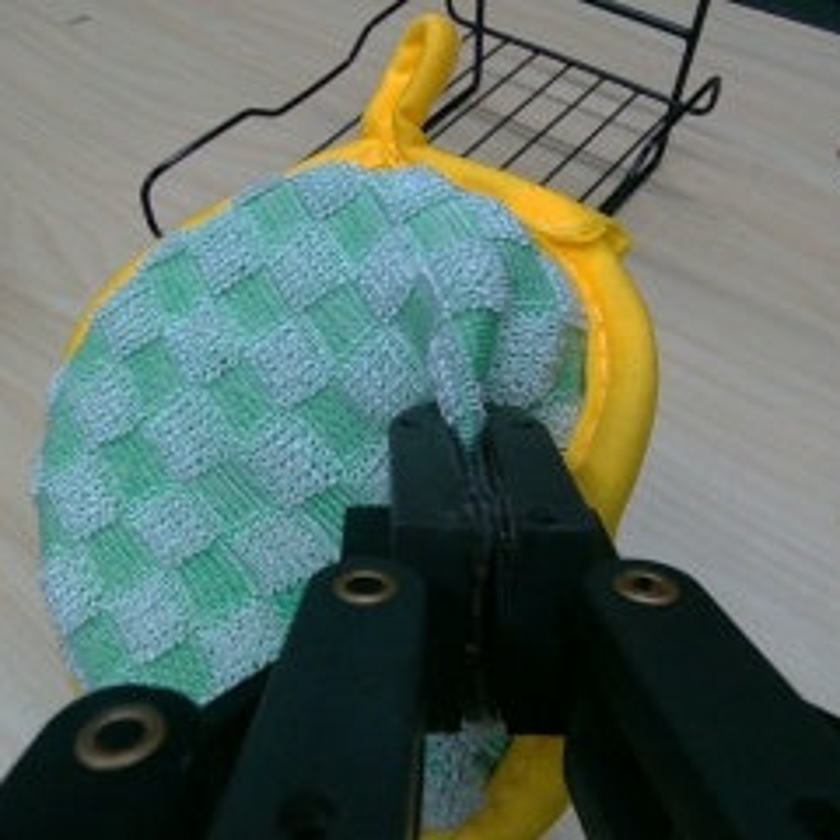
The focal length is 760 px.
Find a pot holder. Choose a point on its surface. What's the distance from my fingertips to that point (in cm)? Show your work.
Where the fingertips would meet: at (454, 463), depth: about 11.2 cm
Pot holder: at (397, 281), depth: about 12.4 cm
Ahead = object depth - fingertip depth = 12.4 - 11.2 = 1.2 cm
Right of the fingertips: about -0.8 cm
Down from the fingertips: about -2.9 cm
Straight-line distance = sqrt(ahead^2 + right^2 + down^2) = sqrt(1.2^2 + (-0.8)^2 + (-2.9)^2) = 3.2 cm
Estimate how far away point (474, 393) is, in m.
0.106
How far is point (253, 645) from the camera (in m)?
0.116
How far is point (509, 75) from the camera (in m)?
0.398
